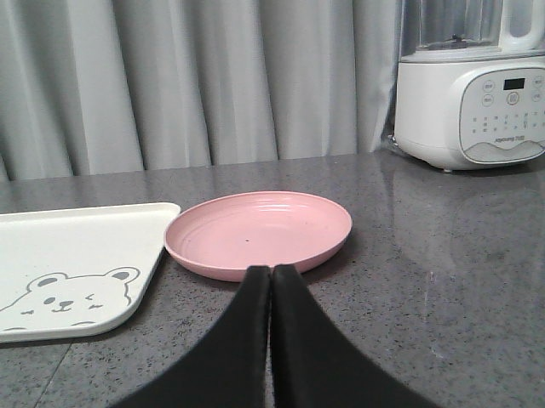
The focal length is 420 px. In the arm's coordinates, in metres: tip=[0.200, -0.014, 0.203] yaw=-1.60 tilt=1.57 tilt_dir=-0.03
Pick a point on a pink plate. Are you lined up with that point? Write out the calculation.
Pink plate: pixel (260, 230)
Going straight down, the gripper lands: below the picture
Offset right in the picture ≈ -0.019 m
Offset up in the picture ≈ 0.336 m
Picture right, in the arm's axes = (cos(yaw), sin(yaw)) = (cos(-1.60), sin(-1.60)) = (-0.029, -1.000)
Picture up, in the arm's axes = (-sin(yaw), cos(yaw)) = (1.000, -0.029)
Move = offset right × picture right + offset up × picture up = -0.019 × (-0.029, -1.000) + 0.336 × (1.000, -0.029) = (0.337, 0.009) m
Goal = tip + move = (0.200, -0.014) + (0.337, 0.009) = (0.537, -0.005) m
Distance to move = √(0.337² + 0.009²) = 0.337 m
Lined up (within 0.02 m)? 0.337 ≥ 0.02, so no
